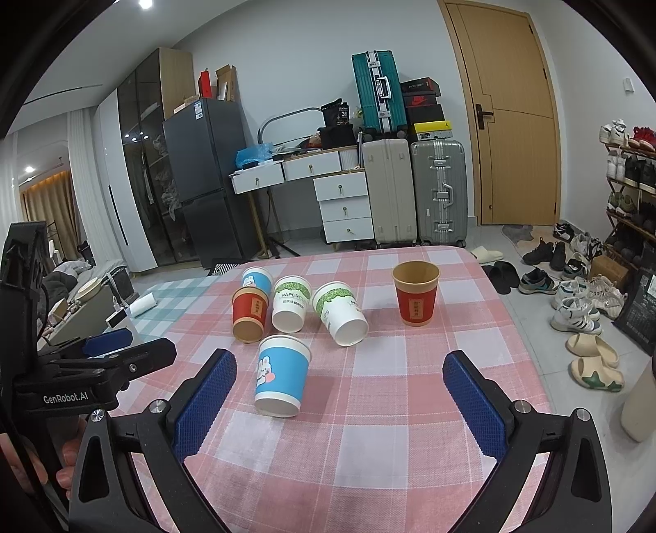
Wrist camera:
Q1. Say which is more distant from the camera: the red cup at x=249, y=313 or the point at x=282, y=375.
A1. the red cup

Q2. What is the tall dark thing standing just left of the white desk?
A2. It appears to be a dark grey refrigerator.

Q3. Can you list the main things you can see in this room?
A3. Paper cups, checked tablecloth, suitcases, shoes, drawers, fridge, door

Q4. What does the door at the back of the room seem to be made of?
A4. It looks like it is made of light brown wood.

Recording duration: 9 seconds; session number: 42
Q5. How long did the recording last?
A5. 9 seconds

